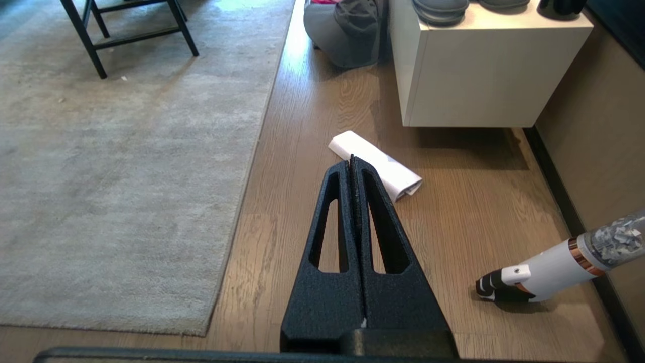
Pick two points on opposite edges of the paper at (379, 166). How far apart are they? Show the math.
Actual span ≈ 30.7 cm
Edge pixels: (340, 133), (412, 194)
Apparent span = √((412 − 340)² + (194 − 133)²) = 94 px
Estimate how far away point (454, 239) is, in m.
0.85
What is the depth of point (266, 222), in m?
0.91
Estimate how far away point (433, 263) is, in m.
0.81
